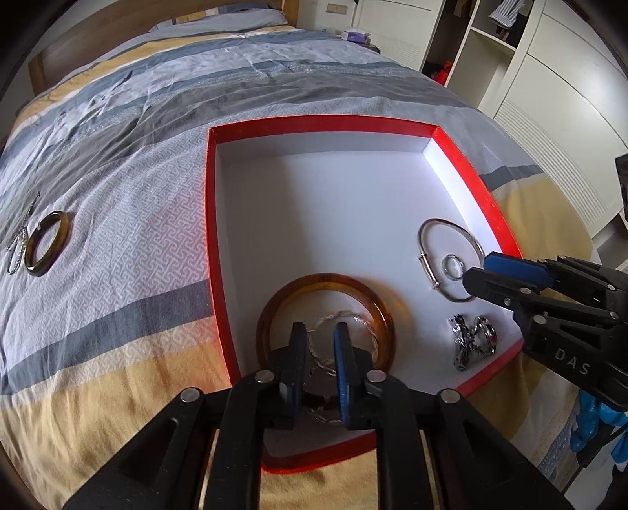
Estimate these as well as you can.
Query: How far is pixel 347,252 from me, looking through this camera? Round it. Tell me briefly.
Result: Somewhere near 15 cm.
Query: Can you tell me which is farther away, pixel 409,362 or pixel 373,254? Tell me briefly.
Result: I'd go with pixel 373,254.
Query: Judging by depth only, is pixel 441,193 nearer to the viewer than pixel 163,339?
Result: no
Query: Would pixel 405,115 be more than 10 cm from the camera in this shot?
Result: yes
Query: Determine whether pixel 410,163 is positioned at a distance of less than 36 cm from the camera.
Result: yes
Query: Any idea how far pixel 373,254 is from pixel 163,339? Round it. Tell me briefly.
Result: Just about 14 cm.
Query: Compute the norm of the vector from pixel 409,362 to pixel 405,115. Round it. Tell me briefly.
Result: Approximately 30 cm.
